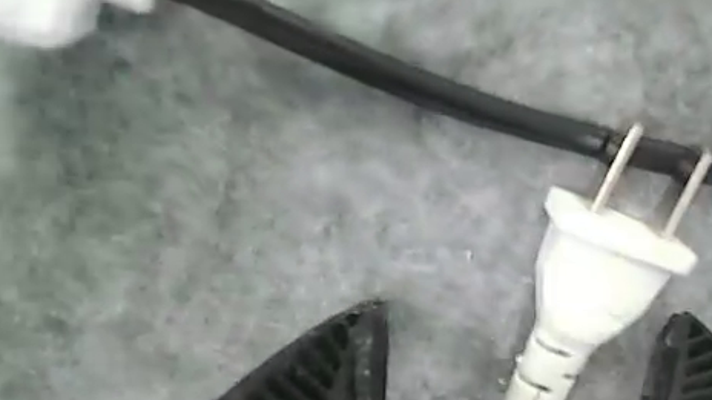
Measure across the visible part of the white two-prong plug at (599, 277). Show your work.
Real size: about 2.0 cm
Edge pixels: (536, 264), (661, 290)
Size in the image = sqrt((661 - 536)^2 + (290 - 264)^2) = 128 px
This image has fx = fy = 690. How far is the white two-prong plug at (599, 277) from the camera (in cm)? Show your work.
Distance = focal length * real size / size in the image = 690 * 2.0 / 128 = 10.8 cm
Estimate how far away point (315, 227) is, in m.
0.111
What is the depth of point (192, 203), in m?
0.108
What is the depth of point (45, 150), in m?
0.104
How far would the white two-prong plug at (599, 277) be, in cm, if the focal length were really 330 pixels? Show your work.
Distance = focal length * real size / size in the image = 330 * 2.0 / 128 = 5.2 cm
